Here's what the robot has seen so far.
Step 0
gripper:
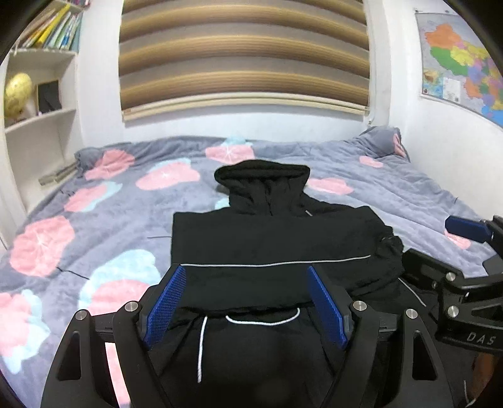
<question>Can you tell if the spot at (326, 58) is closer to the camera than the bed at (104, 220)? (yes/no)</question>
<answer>no</answer>
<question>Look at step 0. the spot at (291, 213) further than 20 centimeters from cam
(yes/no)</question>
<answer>yes</answer>
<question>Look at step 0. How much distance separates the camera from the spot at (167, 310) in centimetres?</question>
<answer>8.1</answer>
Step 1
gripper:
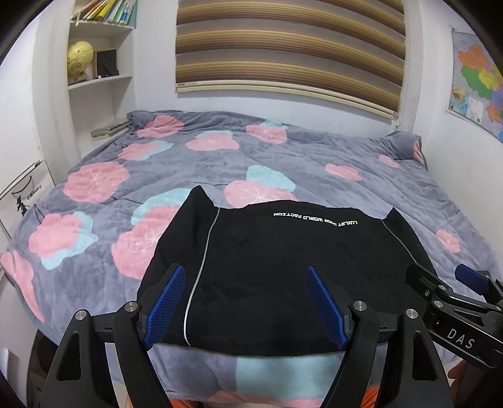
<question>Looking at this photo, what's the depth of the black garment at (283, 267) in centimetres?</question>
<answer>24.9</answer>
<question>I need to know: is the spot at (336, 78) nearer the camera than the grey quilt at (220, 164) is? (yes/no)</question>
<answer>no</answer>
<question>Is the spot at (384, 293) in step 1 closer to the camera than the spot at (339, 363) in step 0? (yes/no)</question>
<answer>no</answer>
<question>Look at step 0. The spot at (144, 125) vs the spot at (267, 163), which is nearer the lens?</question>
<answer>spot at (267, 163)</answer>
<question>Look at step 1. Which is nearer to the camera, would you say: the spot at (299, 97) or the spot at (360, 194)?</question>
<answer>spot at (360, 194)</answer>
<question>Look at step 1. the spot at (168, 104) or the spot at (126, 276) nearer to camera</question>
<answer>spot at (126, 276)</answer>
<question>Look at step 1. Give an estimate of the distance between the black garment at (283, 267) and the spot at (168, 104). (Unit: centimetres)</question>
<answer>112.8</answer>
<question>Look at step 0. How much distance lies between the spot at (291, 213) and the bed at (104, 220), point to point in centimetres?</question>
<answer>48.5</answer>
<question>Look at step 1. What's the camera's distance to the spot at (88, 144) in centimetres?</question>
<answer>75.6</answer>
